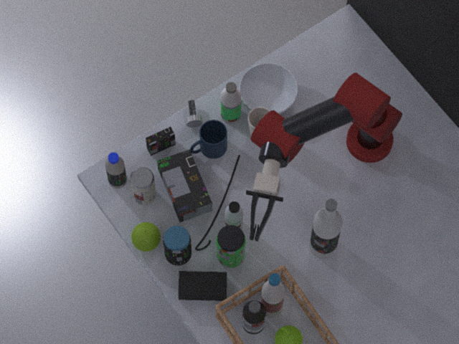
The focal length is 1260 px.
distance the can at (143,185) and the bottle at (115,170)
0.09 metres
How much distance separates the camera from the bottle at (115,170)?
3.48 metres
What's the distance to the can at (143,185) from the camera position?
3.45 metres
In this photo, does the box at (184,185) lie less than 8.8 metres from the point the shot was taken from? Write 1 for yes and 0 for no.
1
